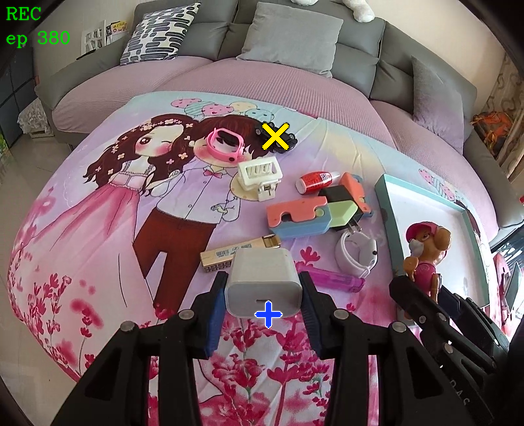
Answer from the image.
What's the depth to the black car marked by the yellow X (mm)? roughly 286 millimeters
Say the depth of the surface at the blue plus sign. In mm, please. roughly 109 millimeters
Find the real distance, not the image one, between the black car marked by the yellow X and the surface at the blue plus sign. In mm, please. roughly 258 millimeters
